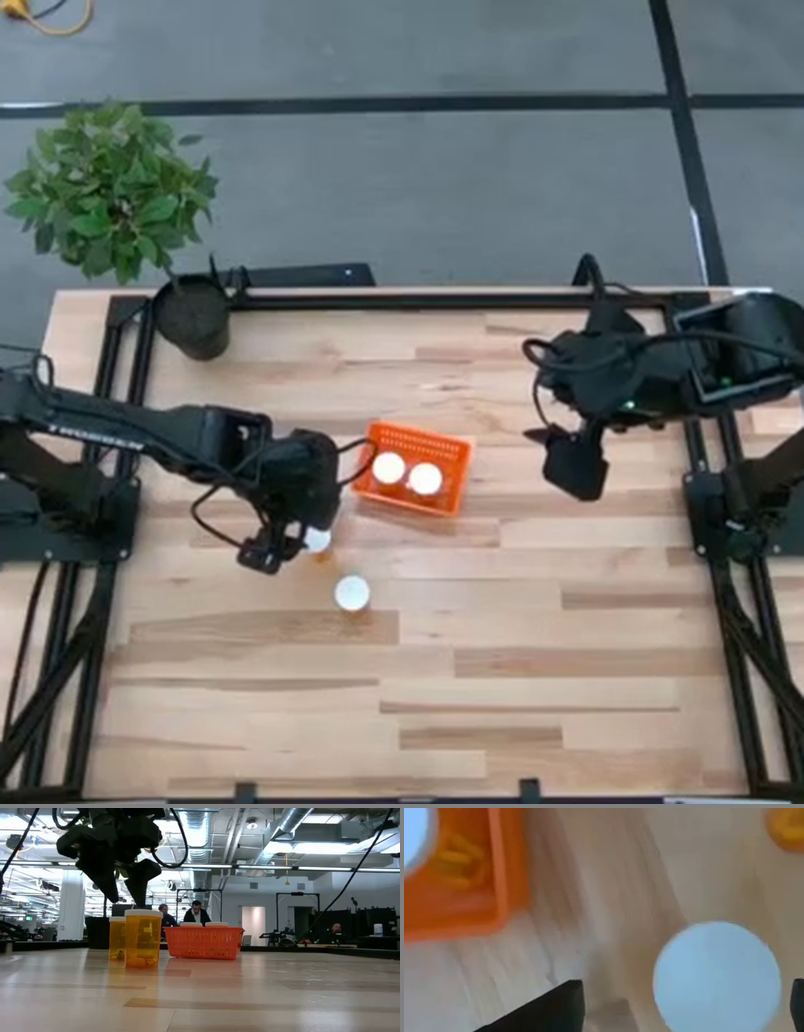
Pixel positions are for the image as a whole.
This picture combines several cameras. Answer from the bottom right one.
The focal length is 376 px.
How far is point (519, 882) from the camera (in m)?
0.174
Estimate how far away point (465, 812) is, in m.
0.200
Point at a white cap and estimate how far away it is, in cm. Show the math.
Location: (718, 985)
Endpoints: (652, 984), (781, 984)
Span in the image = 781 - 652 = 129 px
True span ≈ 4.5 cm
Distance = focal length · true span / span in the image = 376 · 4.5 / 129 = 13.1 cm
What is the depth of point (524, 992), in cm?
20.2
